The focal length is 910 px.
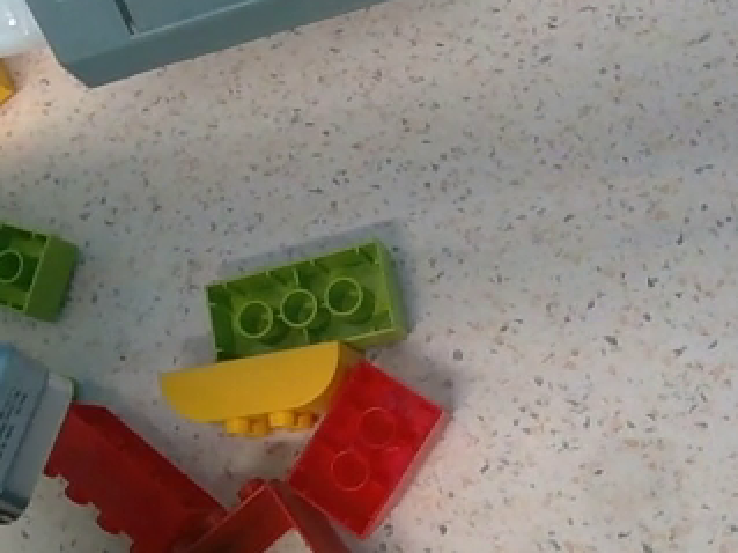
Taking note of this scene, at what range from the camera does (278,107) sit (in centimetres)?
34.7

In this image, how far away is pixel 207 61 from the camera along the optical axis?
0.359 meters

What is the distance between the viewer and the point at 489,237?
31.4 cm

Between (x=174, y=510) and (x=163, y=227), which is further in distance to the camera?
(x=163, y=227)

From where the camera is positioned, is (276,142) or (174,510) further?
(276,142)

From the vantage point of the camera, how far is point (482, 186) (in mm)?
318

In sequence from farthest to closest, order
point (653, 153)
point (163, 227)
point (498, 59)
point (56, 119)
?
point (56, 119) → point (163, 227) → point (498, 59) → point (653, 153)

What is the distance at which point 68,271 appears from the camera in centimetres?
34.8

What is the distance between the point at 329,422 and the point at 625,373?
0.316 ft

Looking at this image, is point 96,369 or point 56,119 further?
point 56,119

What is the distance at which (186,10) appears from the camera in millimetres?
311

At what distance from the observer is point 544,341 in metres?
0.301

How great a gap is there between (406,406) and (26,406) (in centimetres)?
11.3

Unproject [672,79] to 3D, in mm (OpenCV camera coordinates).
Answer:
(102, -66, 309)

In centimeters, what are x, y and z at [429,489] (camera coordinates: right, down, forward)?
(2.0, 7.1, 30.0)

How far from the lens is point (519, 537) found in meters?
0.289

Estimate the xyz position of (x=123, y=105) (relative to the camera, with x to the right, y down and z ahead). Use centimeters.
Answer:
(-9.9, -6.9, 36.6)

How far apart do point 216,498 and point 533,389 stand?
0.118 metres

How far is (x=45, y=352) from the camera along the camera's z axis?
0.350 meters

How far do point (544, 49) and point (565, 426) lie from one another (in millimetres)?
132

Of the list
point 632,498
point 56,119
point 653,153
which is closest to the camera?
point 632,498

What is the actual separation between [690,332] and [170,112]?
21.1cm

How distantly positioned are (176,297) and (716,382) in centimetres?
19.1
